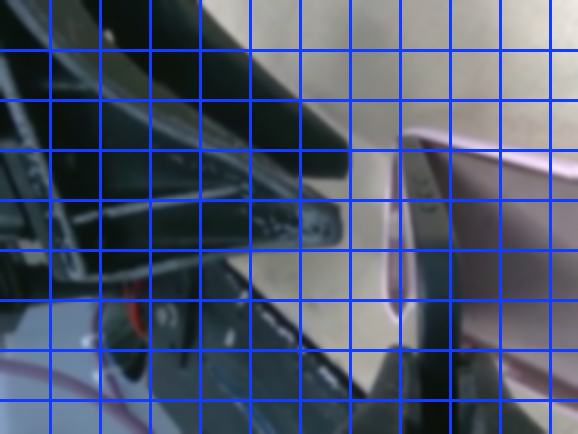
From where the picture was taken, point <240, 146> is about 22.0 cm away.
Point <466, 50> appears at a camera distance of 24.0 cm.
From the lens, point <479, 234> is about 24.2 cm away.
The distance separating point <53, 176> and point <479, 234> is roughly 13.1 cm.
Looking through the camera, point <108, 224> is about 23.4 cm away.
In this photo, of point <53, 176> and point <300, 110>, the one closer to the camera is point <53, 176>.
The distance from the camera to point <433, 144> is 25.3 cm.
